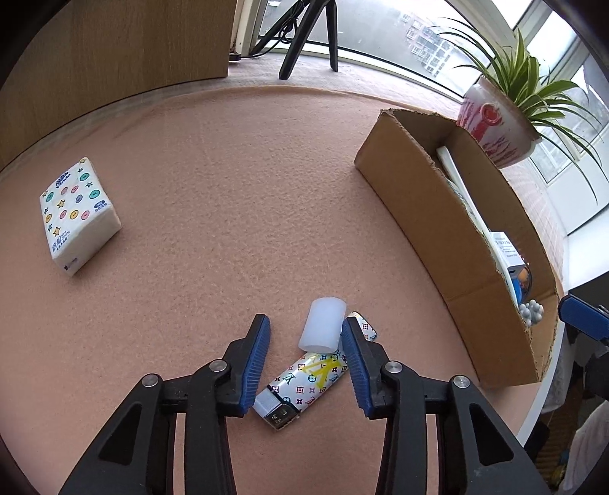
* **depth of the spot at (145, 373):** 9.6 centimetres.
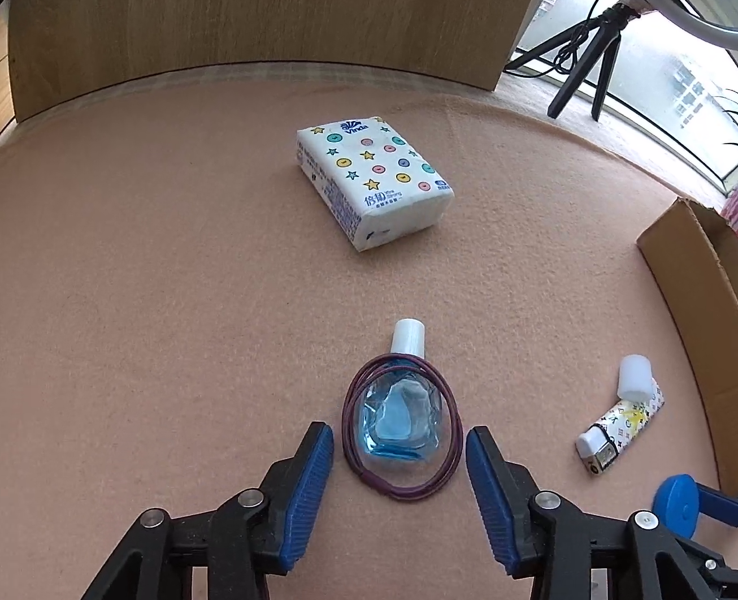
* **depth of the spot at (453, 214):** 19.6 centimetres.
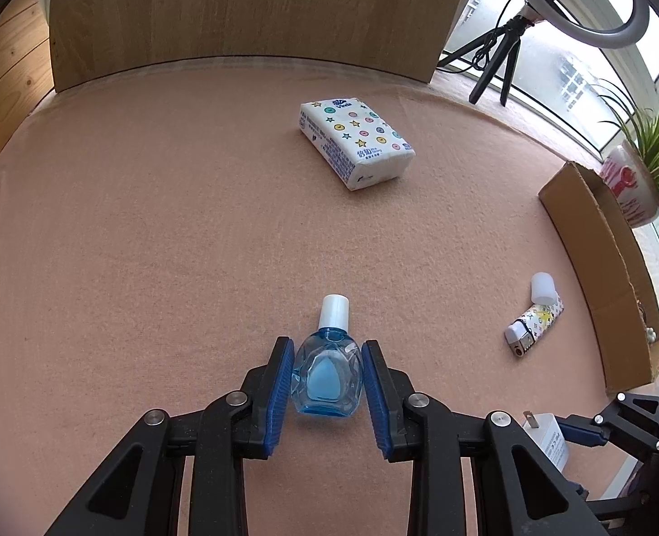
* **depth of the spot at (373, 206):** 18.0 centimetres.
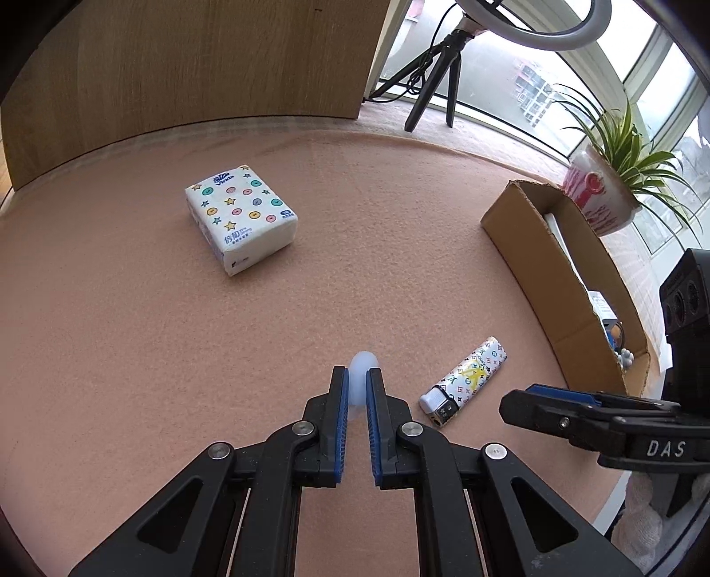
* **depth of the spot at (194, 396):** 12.5 centimetres.
